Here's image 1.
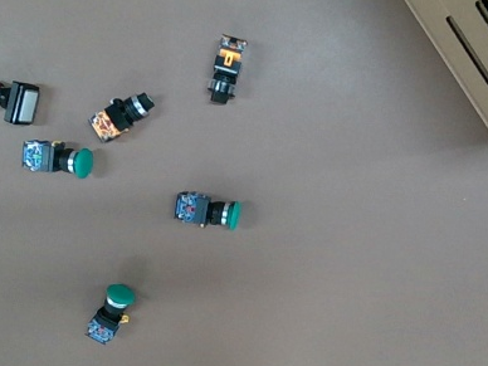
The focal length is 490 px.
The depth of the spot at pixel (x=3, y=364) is 68.8 cm.
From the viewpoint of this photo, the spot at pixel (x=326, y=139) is 61.4 cm away.
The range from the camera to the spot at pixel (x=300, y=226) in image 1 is 63.2 cm.
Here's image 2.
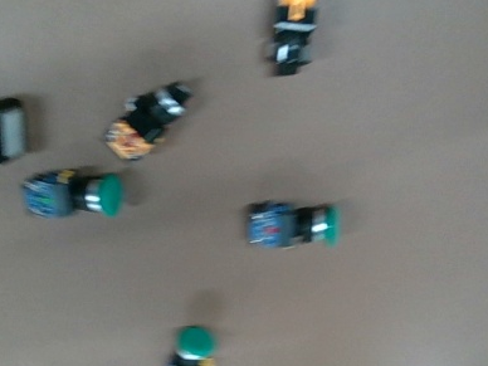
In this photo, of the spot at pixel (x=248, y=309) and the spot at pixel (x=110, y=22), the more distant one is the spot at pixel (x=248, y=309).
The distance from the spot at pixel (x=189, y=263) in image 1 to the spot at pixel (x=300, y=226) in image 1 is 15.6 cm.
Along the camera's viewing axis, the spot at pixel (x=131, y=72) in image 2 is 41.5 cm out.
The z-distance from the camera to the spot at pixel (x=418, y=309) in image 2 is 49.6 cm.
